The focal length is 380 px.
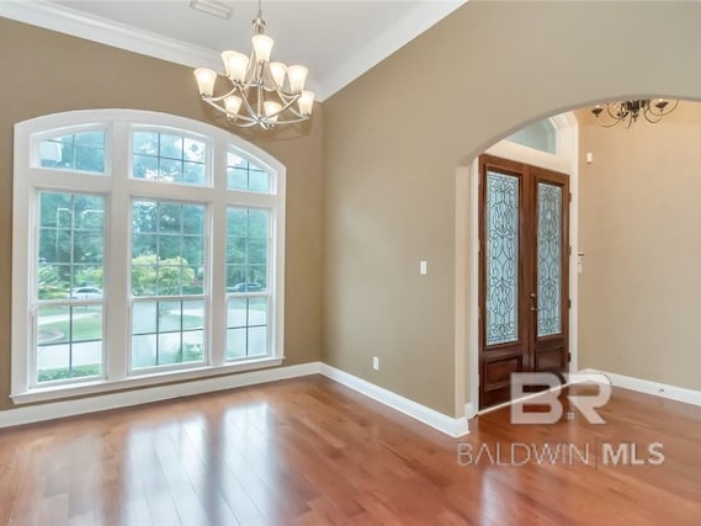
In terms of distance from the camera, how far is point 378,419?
11.5 ft

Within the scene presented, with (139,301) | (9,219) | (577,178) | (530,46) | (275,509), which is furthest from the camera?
(577,178)

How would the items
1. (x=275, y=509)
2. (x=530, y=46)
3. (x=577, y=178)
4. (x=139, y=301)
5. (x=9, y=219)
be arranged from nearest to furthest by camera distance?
(x=275, y=509) → (x=530, y=46) → (x=9, y=219) → (x=139, y=301) → (x=577, y=178)

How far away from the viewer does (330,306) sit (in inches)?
191

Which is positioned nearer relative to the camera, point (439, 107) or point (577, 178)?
point (439, 107)

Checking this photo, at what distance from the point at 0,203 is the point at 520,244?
489 centimetres

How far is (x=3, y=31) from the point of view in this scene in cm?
327

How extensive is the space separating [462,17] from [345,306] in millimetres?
3076

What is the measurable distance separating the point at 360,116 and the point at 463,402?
3155mm

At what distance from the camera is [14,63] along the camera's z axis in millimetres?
3316

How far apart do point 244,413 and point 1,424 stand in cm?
203

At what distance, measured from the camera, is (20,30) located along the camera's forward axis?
334 centimetres

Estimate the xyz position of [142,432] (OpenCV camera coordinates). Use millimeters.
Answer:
(-1744, 1424, 3187)

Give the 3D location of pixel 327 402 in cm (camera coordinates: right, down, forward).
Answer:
(-24, 143, 393)

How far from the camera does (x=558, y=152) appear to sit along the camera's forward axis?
4758mm

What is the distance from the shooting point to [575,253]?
15.6 feet

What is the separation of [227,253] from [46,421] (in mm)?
2247

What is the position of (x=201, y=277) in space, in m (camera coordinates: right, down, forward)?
(-1.68, 0.17, 4.28)

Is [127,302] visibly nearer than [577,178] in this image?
Yes

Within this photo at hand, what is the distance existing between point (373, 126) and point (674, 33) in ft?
8.43

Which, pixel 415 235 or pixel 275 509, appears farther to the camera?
pixel 415 235

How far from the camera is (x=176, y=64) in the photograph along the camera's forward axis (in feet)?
13.3

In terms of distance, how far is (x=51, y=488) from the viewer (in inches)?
94.7
